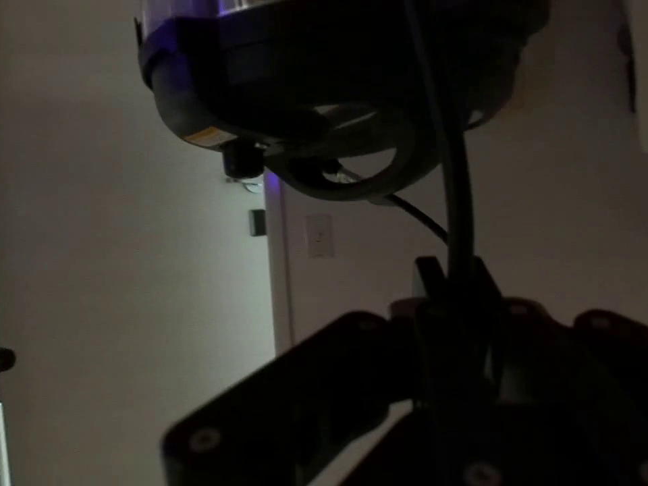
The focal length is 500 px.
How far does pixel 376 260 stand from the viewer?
1.33 metres

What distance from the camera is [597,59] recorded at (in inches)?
48.84

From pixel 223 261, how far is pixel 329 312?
24.88 inches

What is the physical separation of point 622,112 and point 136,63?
148.1 centimetres

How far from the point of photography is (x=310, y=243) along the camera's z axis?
1339 mm

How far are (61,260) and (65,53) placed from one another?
65.3cm

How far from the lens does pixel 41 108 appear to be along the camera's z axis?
1.62 metres

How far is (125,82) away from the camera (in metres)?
1.68

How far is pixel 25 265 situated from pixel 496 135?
57.79 inches

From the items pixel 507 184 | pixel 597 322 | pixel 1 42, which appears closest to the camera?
pixel 597 322

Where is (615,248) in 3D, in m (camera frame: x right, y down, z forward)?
(0.795, 0.016, 1.294)

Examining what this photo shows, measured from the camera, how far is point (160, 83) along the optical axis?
12.92 inches

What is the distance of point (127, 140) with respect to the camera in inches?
66.73

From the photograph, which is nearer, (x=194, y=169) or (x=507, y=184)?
(x=507, y=184)

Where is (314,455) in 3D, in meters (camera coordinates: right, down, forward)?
(-0.002, 0.042, 0.099)

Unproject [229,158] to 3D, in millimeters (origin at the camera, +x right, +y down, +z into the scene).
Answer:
(-67, -60, 358)

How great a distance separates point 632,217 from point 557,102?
14.67 inches

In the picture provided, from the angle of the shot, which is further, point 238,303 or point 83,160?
point 238,303

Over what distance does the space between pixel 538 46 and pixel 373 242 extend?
667mm

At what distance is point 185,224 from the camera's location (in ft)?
5.85

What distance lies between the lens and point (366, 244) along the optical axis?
1.33 m

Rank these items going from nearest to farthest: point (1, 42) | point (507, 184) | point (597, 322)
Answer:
point (597, 322) < point (507, 184) < point (1, 42)
